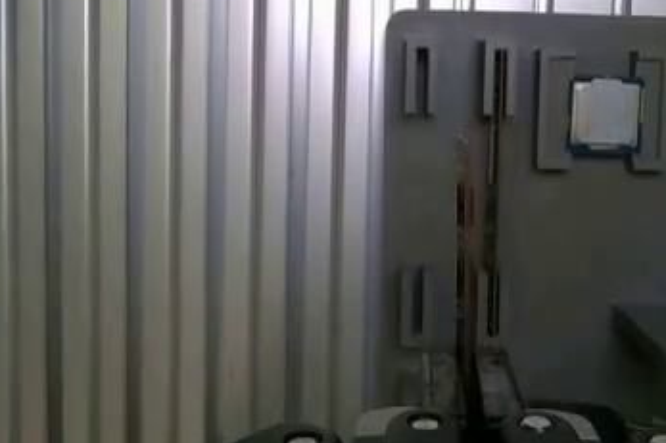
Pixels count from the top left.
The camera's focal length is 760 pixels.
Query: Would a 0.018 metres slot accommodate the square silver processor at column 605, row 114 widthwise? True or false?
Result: False.
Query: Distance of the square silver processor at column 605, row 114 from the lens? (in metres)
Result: 0.358 metres.
